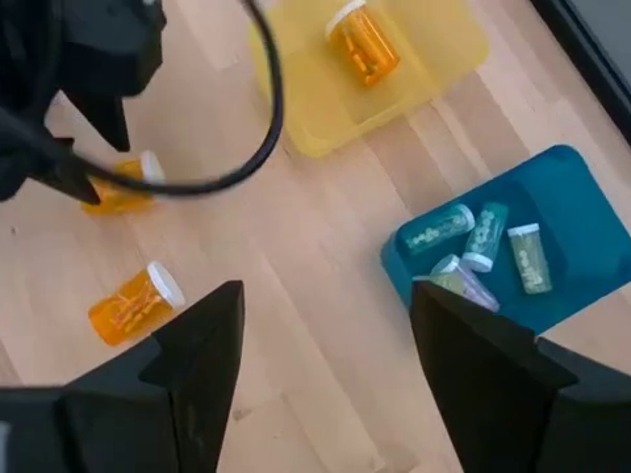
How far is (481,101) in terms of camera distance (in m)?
0.452

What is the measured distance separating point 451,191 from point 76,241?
35.8cm

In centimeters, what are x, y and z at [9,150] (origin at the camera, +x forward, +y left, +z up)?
(19.6, 15.1, 4.3)

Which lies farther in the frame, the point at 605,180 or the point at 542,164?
the point at 605,180

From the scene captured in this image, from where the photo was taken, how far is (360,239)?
408 mm

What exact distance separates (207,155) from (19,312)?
0.216 meters

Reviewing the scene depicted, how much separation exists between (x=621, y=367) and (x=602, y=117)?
0.842ft

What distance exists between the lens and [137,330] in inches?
13.80

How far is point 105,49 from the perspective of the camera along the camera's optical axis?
21.0 centimetres

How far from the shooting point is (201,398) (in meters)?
0.076

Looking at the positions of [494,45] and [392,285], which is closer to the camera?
[392,285]

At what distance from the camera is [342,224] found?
40.7cm

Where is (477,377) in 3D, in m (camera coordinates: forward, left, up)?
(0.077, -0.028, -0.025)

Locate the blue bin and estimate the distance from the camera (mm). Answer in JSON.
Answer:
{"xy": [592, 237], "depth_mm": 405}

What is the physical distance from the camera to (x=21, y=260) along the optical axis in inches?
13.92

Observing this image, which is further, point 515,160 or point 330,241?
point 515,160

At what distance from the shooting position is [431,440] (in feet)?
1.275

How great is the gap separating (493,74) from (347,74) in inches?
6.19
